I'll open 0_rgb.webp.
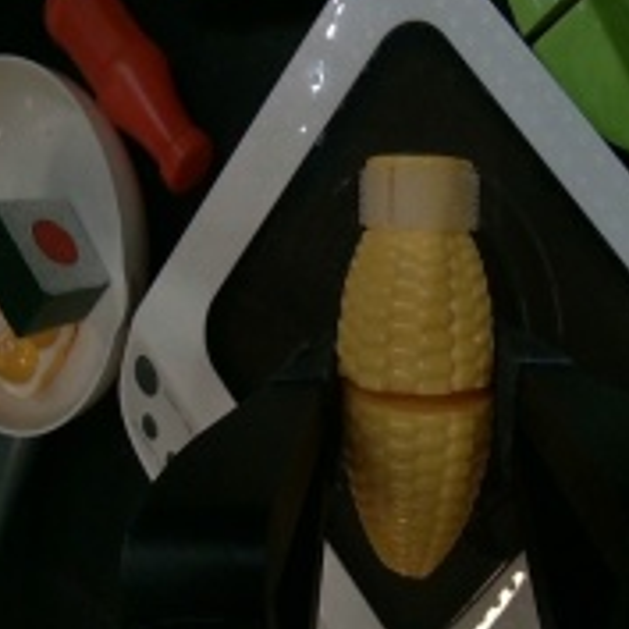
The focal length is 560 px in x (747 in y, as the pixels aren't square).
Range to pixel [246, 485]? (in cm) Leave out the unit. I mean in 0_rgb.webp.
8.1

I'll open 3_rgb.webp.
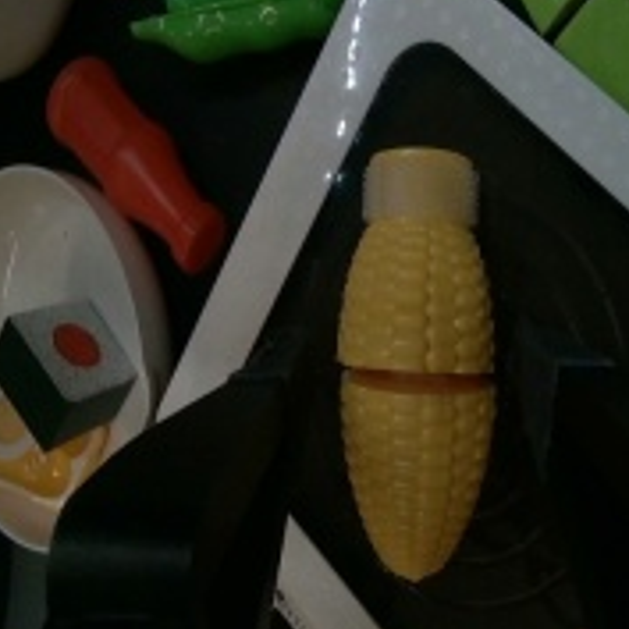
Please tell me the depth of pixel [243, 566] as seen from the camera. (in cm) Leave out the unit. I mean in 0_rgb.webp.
7.2

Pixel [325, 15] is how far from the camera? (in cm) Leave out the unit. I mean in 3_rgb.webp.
17.8

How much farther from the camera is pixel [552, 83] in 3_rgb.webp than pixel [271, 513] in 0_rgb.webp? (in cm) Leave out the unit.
5.6

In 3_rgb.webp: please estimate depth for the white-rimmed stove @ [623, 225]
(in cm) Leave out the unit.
12.6

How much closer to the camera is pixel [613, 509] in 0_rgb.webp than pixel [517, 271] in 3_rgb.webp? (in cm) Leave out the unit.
6.6

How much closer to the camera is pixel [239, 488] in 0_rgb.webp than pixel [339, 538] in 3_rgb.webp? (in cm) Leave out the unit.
8.1

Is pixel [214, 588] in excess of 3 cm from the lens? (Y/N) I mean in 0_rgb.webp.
Y

